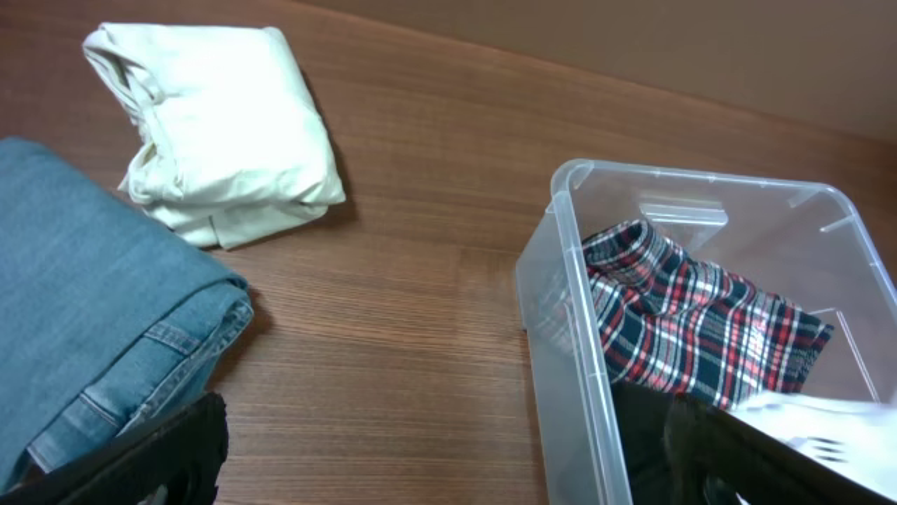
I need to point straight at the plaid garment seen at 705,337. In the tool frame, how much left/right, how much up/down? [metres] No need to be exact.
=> 0.21 metres right; 0.16 metres down.
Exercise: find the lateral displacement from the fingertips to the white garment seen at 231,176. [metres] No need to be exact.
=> 0.16 metres left.
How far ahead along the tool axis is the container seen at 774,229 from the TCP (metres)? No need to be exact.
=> Approximately 0.32 metres.
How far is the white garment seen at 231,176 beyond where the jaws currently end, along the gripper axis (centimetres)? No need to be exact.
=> Approximately 25 centimetres.
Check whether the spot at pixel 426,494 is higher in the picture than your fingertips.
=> Nope.
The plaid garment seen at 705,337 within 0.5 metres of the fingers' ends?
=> Yep.
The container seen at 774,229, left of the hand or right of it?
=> Right.
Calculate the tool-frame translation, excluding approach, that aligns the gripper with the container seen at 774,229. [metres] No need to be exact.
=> 0.30 metres right; 0.09 metres down.
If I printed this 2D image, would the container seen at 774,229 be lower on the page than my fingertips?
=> Nope.
